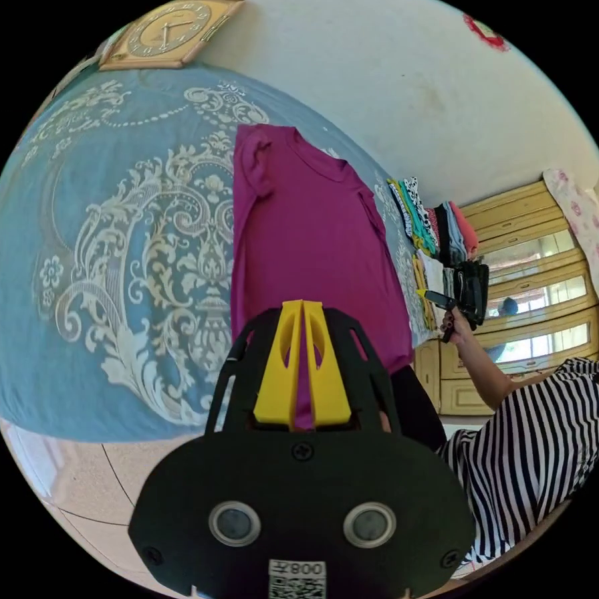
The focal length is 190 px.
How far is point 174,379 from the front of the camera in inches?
6.19

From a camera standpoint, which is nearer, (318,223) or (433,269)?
(318,223)

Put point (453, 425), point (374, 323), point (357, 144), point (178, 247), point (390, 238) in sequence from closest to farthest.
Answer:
point (178, 247) → point (374, 323) → point (390, 238) → point (357, 144) → point (453, 425)

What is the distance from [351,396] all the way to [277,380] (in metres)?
0.03

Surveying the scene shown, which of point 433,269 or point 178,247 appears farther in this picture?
point 433,269

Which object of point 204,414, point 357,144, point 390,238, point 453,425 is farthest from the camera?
point 453,425

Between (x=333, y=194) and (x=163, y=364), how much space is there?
19.21 inches

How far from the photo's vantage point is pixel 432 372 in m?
1.32

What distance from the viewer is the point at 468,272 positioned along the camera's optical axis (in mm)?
811

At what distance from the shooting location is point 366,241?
0.47m

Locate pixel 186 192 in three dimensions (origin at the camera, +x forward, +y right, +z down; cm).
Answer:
(20.9, -15.6, -15.0)

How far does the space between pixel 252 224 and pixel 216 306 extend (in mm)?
131

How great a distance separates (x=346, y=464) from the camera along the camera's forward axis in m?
0.04

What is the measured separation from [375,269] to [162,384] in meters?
0.49

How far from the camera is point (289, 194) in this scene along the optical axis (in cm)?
32.5

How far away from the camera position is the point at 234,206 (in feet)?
0.81

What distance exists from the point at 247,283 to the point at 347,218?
33.1cm

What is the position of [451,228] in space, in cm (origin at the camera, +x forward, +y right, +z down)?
(89.4, 94.5, -45.5)

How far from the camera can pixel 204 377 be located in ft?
0.58

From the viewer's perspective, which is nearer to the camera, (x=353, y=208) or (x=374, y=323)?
(x=374, y=323)

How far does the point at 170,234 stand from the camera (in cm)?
18.8

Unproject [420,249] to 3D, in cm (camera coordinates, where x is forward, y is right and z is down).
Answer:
(73.5, 54.7, -23.3)

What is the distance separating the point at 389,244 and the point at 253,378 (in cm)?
65.4
